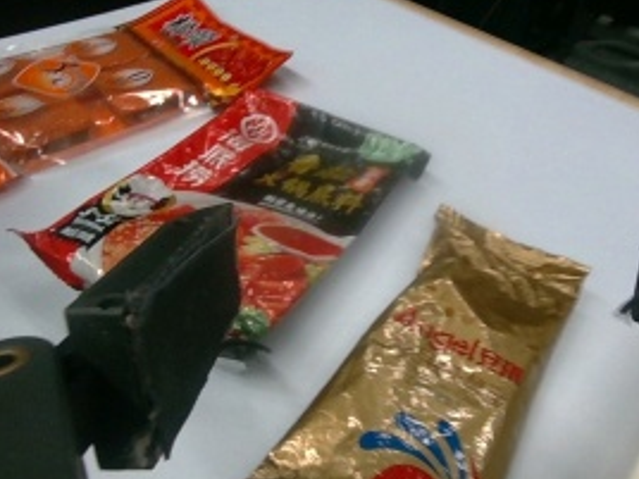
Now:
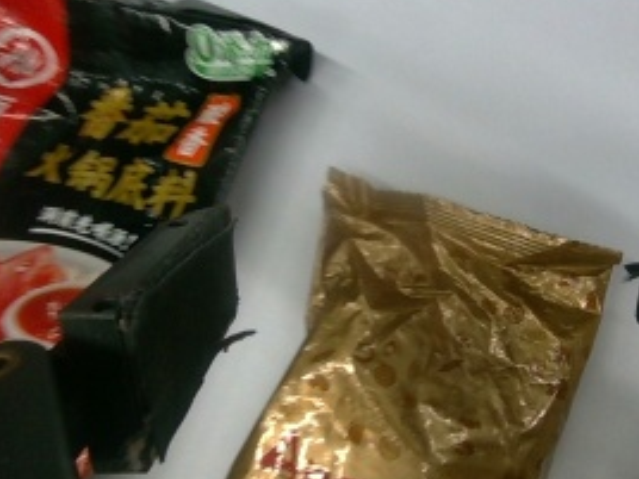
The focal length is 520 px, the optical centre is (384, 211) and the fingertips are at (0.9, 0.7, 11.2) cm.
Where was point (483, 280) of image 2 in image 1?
[515, 273]
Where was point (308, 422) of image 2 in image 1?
[422, 304]
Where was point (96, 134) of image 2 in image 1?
[298, 171]
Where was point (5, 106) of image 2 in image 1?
[249, 146]
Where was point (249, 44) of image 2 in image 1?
[400, 146]
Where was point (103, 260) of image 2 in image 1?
[304, 222]
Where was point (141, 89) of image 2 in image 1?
[327, 157]
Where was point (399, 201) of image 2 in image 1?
[474, 228]
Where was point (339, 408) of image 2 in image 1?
[441, 300]
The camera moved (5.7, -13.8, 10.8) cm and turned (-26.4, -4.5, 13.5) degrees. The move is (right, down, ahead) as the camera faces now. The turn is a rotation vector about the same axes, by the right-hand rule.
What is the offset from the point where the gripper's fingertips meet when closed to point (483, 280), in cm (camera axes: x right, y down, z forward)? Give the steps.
Same point in image 1: (515, 273)
Lens distortion: small
Corrected for the turn = (515, 273) rotated by (26.4, 4.5, -13.5) degrees = (552, -16)
Disparity in y = -16 - 280 = -296 px
Pixels from centre = -16 - 211 = -227 px
Depth = (focal length × move down - pixels from centre × move ahead) / disparity = (520 × (-13.8) - (-227) × 10.8) / (-296) = (-7176 - (-2451.6)) / (-296) = -4724.4 / (-296) = 16.0 cm
Right of the camera = (x - centre x) × depth / focal length = (483 - 384) × 16.0 / 520 = 3.0 cm
Down from the camera = (y - centre y) × depth / focal length = (280 - 211) × 16.0 / 520 = 2.1 cm
Offset = (right, down, depth) - fingertips = (3.0, 2.1, 16.0) - (0.9, 0.7, 11.2) = (2.1, 1.4, 4.8) cm
Is that point where the fingertips would close? no
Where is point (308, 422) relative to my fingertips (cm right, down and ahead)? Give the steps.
Same point in image 1: (422, 304)
Lens distortion: small
Corrected for the turn = (422, 304) rotated by (26.4, 4.5, -13.5) degrees = (458, 44)
Disparity in y = 44 - 422 = -378 px
Pixels from centre = 44 - 211 = -167 px
Depth = (focal length × move down - pixels from centre × move ahead) / disparity = (520 × (-13.8) - (-167) × 10.8) / (-378) = (-7176 - (-1803.6)) / (-378) = -5372.4 / (-378) = 14.2 cm
Right of the camera = (x - centre x) × depth / focal length = (308 - 384) × 14.2 / 520 = -2.1 cm
Down from the camera = (y - centre y) × depth / focal length = (422 - 211) × 14.2 / 520 = 5.8 cm
Offset = (right, down, depth) - fingertips = (-2.1, 5.8, 14.2) - (0.9, 0.7, 11.2) = (-3.0, 5.1, 3.0) cm
Is that point where the fingertips would close? no
